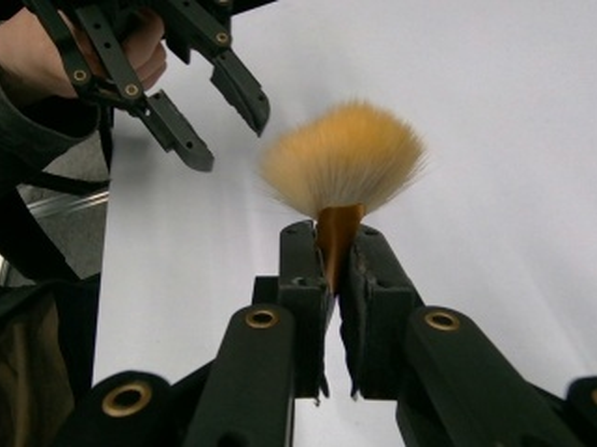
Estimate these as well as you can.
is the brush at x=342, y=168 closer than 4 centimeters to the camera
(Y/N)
N
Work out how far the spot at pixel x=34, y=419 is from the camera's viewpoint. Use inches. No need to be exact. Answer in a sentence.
Measured from the camera, the spot at pixel x=34, y=419 is 13 inches away.
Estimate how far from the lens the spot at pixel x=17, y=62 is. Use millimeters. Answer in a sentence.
From where the picture was taken, the spot at pixel x=17, y=62 is about 266 millimeters away.
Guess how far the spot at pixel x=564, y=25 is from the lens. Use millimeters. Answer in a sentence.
Relative to the camera, the spot at pixel x=564, y=25 sits at a depth of 335 millimeters.
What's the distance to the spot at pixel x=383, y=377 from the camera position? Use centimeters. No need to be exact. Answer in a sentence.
Along the camera's viewing axis, the spot at pixel x=383, y=377 is 8 centimeters out.
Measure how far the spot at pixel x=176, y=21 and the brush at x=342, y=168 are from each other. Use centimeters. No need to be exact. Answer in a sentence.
The distance of the spot at pixel x=176, y=21 from the brush at x=342, y=168 is about 18 centimeters.
